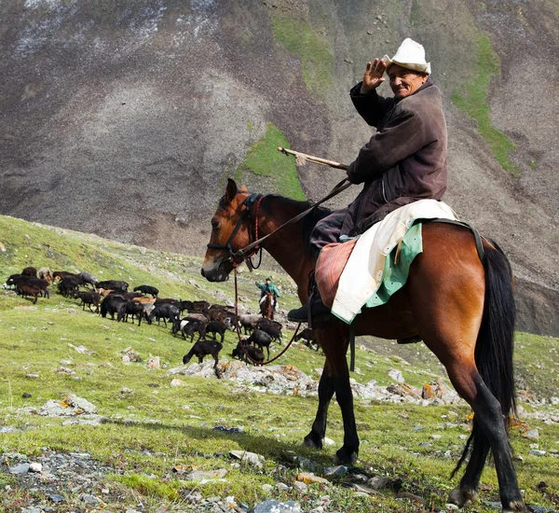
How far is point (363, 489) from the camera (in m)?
6.557
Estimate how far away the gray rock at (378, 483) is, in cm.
685.9
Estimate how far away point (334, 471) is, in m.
7.328
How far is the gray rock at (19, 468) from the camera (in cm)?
574.2
